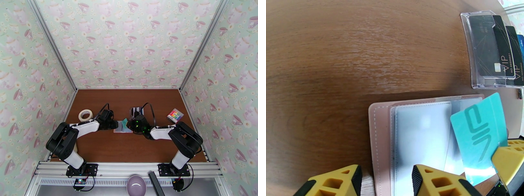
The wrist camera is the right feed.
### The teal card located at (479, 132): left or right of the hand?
right

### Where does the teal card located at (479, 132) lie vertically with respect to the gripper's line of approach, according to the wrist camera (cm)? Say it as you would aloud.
up: two centimetres

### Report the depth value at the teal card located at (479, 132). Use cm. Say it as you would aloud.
nine centimetres

